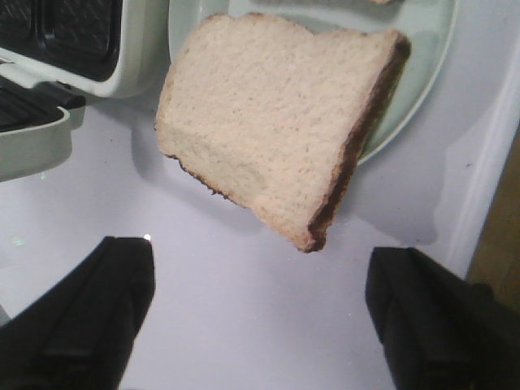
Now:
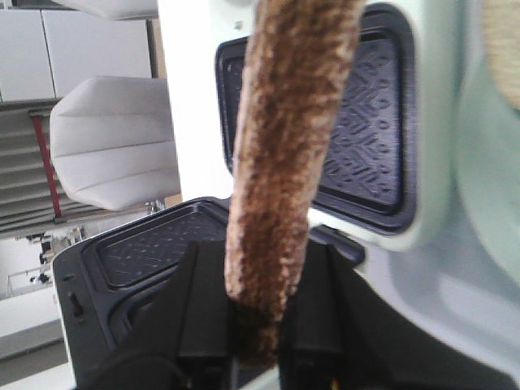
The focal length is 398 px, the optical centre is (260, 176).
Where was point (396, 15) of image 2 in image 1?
out of view
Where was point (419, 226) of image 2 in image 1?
[120, 69]
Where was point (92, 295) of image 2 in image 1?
out of view
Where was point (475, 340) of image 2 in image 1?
[180, 198]
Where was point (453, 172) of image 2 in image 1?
[165, 35]
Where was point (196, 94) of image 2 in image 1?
out of view
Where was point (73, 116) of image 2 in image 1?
out of view
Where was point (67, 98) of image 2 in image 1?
out of view
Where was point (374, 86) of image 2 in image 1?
out of view
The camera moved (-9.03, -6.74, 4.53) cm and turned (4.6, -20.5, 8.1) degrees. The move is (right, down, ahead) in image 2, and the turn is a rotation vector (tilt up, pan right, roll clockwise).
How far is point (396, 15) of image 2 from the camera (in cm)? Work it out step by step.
In image 1: out of view, so can't triangulate
Estimated depth ≈ 21.1 cm
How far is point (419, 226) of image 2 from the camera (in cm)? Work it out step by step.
In image 1: (120, 69)
Lens distortion: small
With the camera's turn undone = (120, 69) rotated by (-4.6, 20.5, -8.1) degrees = (258, 118)
Disparity in x = 258 − 419 = -161 px
Pixels from centre = 258 − 260 = -2 px
Depth = (focal length × move right − pixels from centre × move ahead) / disparity = (398 × (-9.03) − (-2) × 4.53) / (-161) = (-3593.94 − (-9.06)) / (-161) = -3584.88 / (-161) = 22.3 cm
